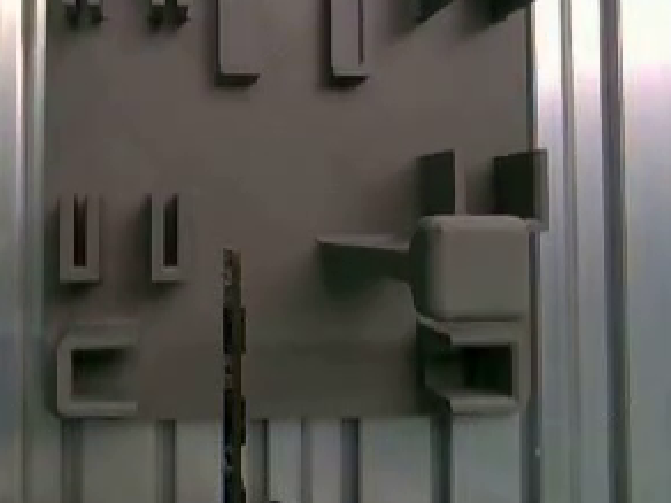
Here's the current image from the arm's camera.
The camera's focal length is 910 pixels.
Question: How far would I have to move to get from the point at (106, 423) to the point at (72, 274) in a straight line in inches?
Answer: 2.8

Question: What's the camera's distance to the point at (106, 423) in inches?
Answer: 14.9

Question: What's the distance to the point at (51, 444) from the camera position in inches?
Answer: 14.7

Question: Find the depth of the point at (72, 274). Report lengths in inches.
Answer: 13.6

Question: Distance of the point at (410, 14) from the lens in inches?
Answer: 15.7

Question: What's the depth to the point at (304, 228) in inches?
Answer: 15.3

Question: If I'm looking through this camera, how far away is the point at (329, 88) in inches?
Answer: 15.4

Question: distance from camera to the point at (3, 205) in inches?
Answer: 14.4

